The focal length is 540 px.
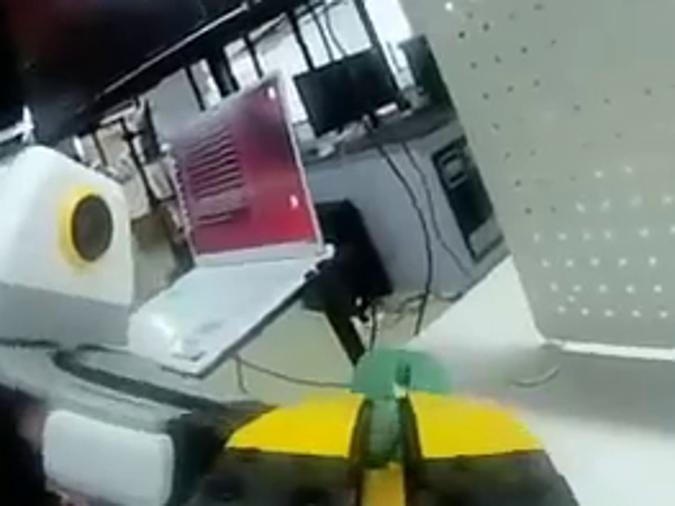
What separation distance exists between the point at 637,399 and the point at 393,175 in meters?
2.245

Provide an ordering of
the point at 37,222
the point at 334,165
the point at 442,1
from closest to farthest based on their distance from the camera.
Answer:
the point at 37,222, the point at 442,1, the point at 334,165

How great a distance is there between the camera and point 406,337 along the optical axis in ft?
7.972

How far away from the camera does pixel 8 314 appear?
0.142 metres

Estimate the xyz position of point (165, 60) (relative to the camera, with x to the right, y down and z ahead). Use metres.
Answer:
(-0.235, -0.249, 0.671)

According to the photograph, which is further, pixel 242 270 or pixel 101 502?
pixel 242 270

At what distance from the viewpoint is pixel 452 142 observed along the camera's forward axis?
245.8cm

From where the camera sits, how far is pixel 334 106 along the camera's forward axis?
300.3 cm

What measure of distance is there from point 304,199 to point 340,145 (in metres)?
2.449

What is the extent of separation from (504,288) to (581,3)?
425 mm

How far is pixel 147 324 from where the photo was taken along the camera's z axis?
79.2 cm

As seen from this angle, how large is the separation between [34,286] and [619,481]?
0.363 m

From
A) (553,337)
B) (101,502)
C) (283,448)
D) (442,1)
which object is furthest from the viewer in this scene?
(553,337)

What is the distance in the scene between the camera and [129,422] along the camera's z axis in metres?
0.119

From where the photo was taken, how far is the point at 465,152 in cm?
249.2

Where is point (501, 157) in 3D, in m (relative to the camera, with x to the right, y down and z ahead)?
(0.136, -0.076, 0.432)

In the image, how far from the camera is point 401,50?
432.3 cm

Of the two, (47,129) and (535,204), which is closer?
(535,204)

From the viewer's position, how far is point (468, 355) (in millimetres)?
569

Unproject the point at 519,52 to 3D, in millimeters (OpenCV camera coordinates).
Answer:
(134, -144, 363)

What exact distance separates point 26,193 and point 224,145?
0.676 m

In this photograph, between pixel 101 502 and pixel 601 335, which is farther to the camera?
pixel 601 335

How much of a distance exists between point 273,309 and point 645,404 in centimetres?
42.2
